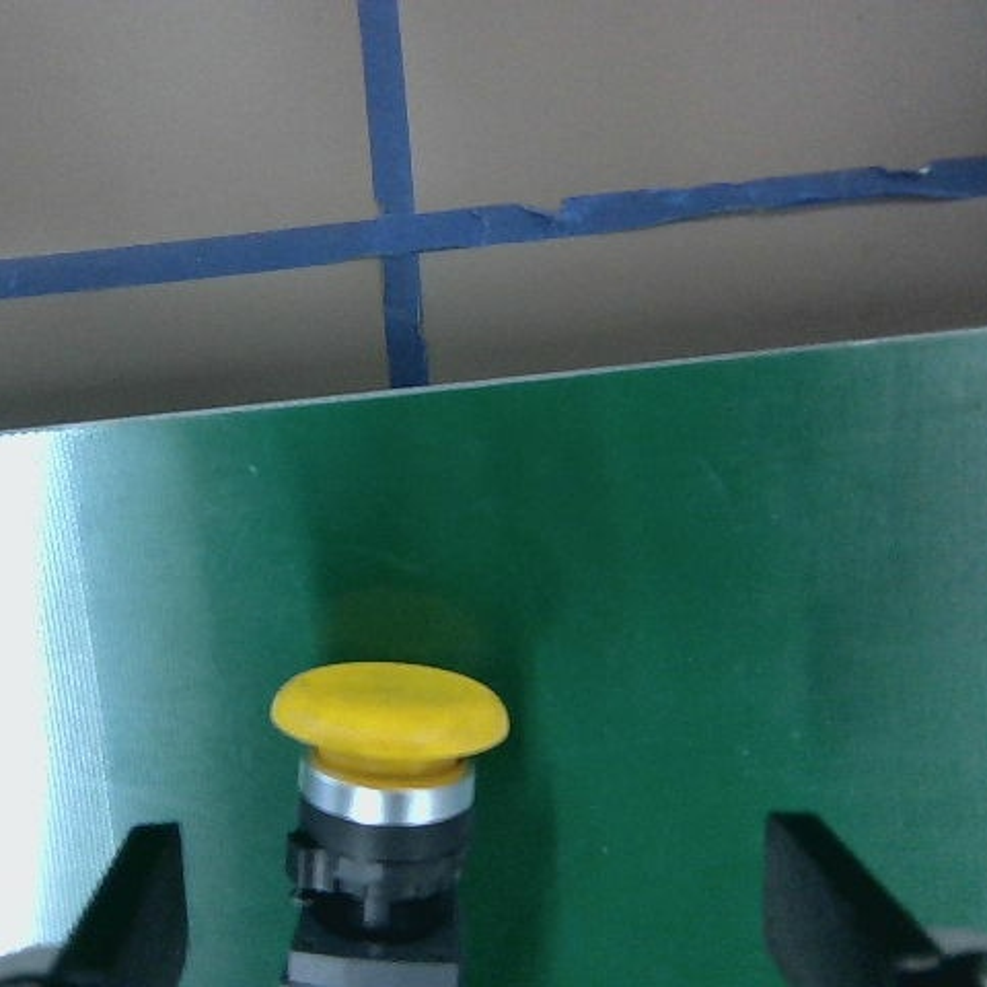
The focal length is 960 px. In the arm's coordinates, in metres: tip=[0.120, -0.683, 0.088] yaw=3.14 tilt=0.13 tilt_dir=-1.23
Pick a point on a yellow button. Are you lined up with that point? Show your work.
Yellow button: at (387, 751)
Going straight down, the gripper lands at: (467, 836)
Error right in the image ≈ -0.013 m
Error up in the image ≈ 0.015 m
Image right, in the arm's axes = (cos(yaw), sin(yaw)) = (cos(3.14), sin(3.14)) = (-1.000, 0.002)
Image up, in the arm's axes = (-sin(yaw), cos(yaw)) = (-0.002, -1.000)
Move = error right × image right + error up × image up = -0.013 × (-1.000, 0.002) + 0.015 × (-0.002, -1.000) = (0.013, -0.015) m
New position = tip + move = (0.120, -0.683) + (0.013, -0.015) = (0.133, -0.698) m
Length of the move = √(0.013² + (-0.015)²) = 0.01985 m
Lined up (within 0.02 m)? 0.01985 < 0.02, so yes
